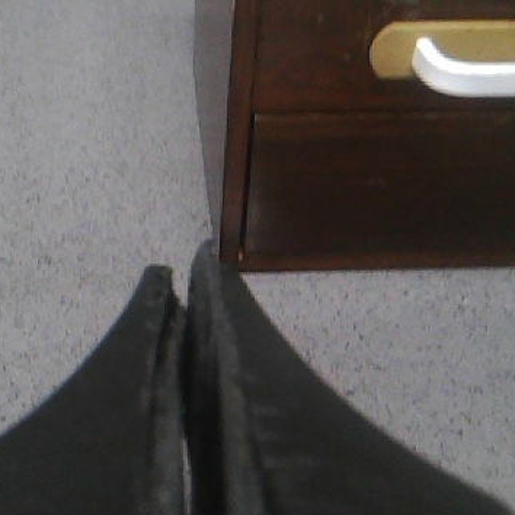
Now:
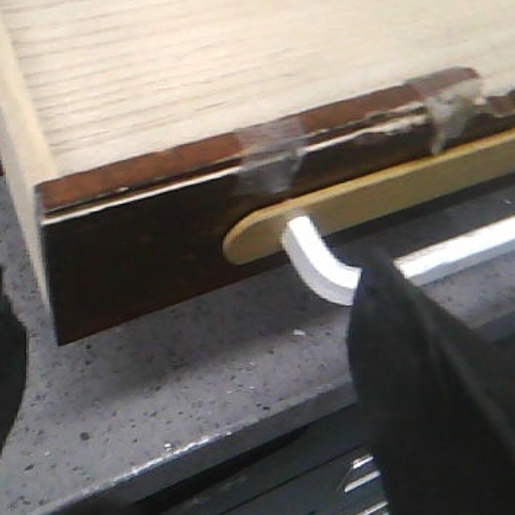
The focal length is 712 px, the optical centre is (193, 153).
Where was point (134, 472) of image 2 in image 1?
out of view
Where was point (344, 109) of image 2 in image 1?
moved
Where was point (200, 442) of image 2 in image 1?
out of view
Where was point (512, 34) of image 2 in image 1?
out of view
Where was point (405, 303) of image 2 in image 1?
on the gripper
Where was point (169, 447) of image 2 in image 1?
out of view
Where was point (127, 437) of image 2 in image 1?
out of view
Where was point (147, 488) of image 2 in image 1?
out of view
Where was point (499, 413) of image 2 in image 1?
on the gripper
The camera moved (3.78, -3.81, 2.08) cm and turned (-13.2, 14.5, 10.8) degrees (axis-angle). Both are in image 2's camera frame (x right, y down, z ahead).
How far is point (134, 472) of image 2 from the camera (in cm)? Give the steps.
Same point in image 1: out of view, so can't triangulate
Estimated depth ≈ 31.1 cm
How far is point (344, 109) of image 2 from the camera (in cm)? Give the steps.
Same point in image 1: it moved, so can't triangulate
Estimated depth ≈ 20.6 cm
